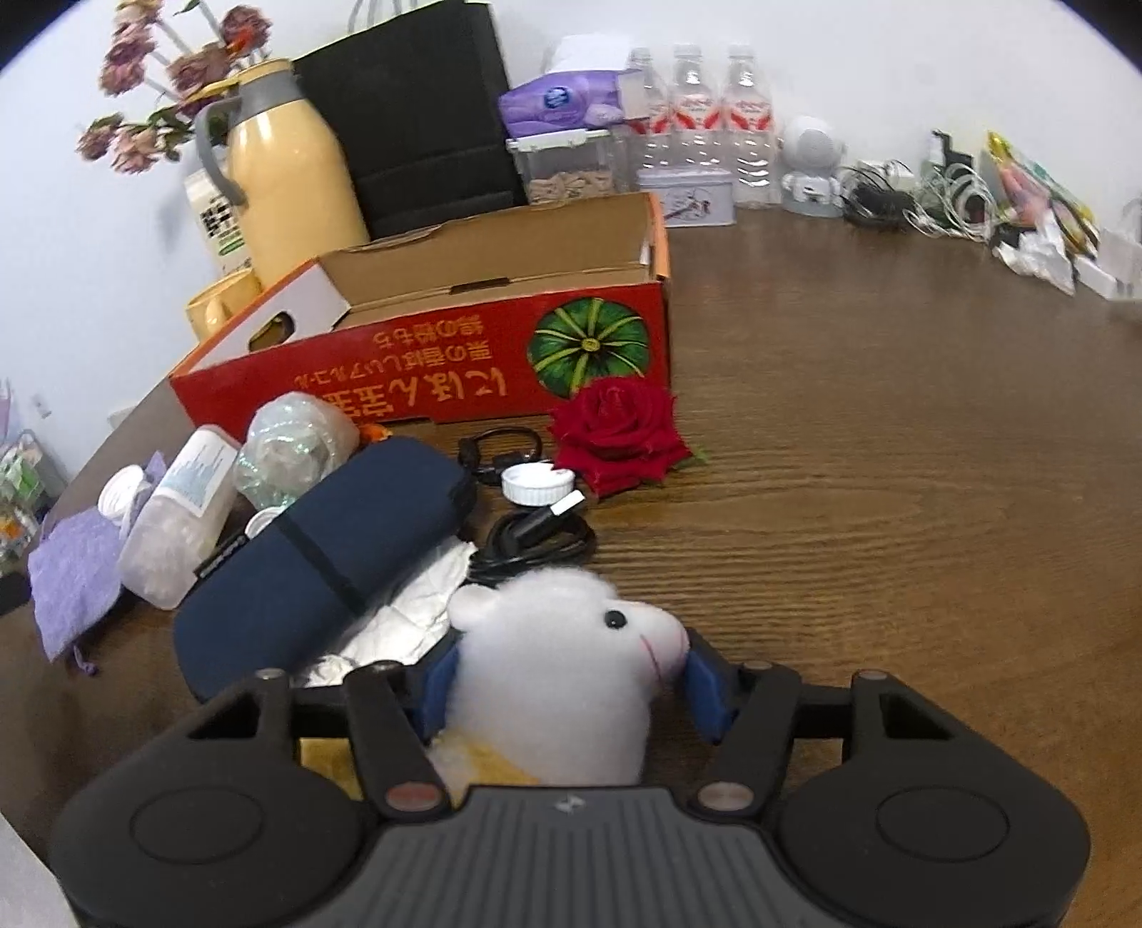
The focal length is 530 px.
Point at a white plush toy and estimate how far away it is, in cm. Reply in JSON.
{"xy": [564, 672], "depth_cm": 10.7}
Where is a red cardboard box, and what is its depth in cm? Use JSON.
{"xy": [429, 372], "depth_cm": 26.0}
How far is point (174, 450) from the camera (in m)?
0.354
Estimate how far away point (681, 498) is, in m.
0.220
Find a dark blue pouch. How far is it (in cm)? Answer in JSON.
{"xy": [315, 565], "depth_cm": 17.2}
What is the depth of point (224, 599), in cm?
16.6
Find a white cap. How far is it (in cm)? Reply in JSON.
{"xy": [537, 484], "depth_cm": 21.5}
